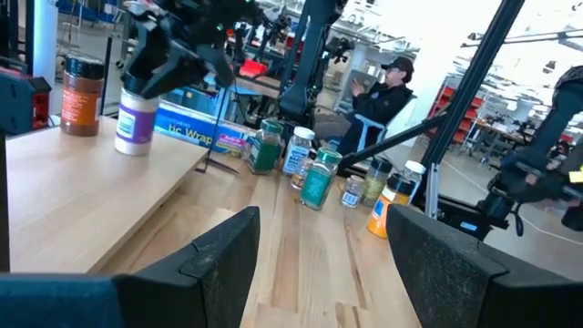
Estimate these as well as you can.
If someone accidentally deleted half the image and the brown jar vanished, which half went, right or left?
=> left
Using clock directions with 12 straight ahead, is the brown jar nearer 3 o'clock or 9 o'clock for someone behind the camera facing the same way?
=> 9 o'clock
